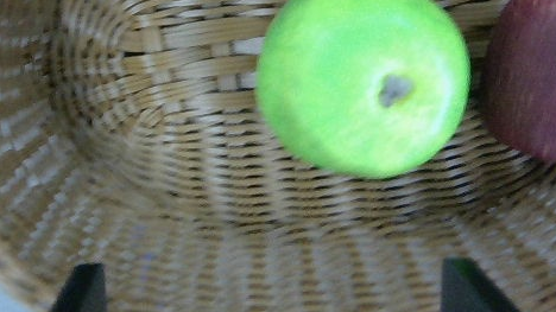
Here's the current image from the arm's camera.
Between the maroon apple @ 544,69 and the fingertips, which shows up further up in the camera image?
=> The maroon apple @ 544,69.
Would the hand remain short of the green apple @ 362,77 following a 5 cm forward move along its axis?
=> No.
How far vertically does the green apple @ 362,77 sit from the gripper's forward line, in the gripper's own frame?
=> 5.3 cm up.
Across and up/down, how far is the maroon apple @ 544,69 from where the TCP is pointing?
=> 10.3 cm right, 5.5 cm up.
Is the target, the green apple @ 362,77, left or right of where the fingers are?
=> Right.
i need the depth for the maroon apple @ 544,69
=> 20.1 cm.
